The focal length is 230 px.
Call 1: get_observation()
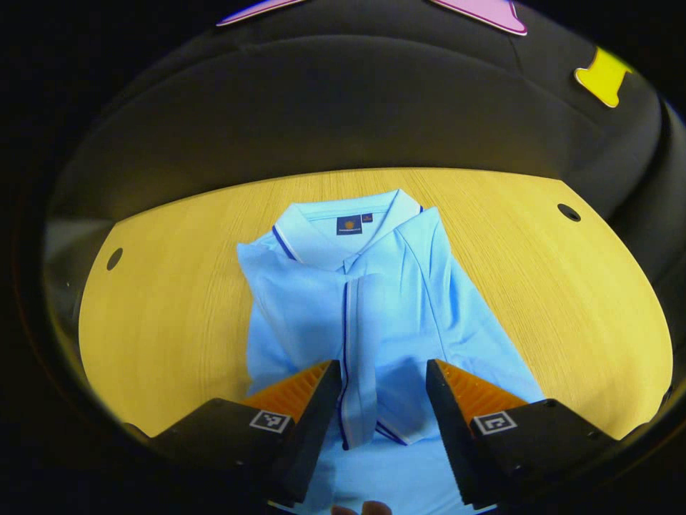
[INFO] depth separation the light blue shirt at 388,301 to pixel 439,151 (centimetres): 12.0
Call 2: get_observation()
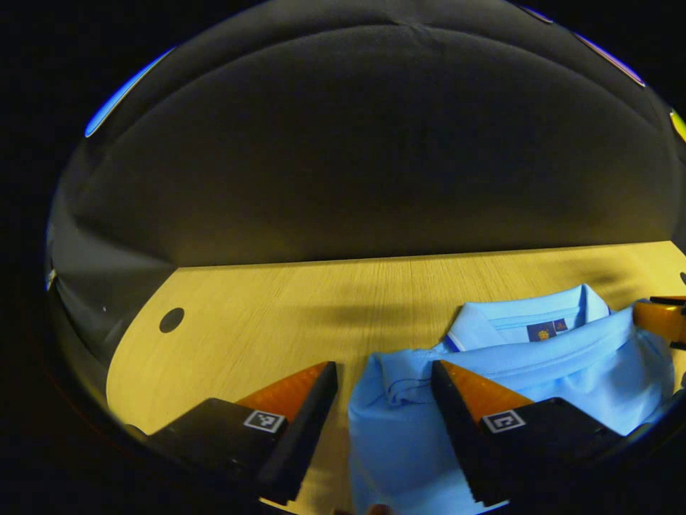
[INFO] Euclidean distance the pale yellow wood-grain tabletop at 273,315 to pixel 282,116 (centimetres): 20.6
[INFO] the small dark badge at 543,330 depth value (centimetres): 12.8
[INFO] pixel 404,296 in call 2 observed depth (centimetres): 20.8
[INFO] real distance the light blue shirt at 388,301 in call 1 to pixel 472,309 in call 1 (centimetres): 7.1
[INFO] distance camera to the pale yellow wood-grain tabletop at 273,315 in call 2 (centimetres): 22.4
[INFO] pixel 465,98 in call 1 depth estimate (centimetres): 18.9
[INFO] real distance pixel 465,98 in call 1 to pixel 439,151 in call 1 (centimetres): 10.9
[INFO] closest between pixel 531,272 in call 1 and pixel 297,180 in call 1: pixel 531,272 in call 1
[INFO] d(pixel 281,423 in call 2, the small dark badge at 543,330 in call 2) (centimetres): 20.4
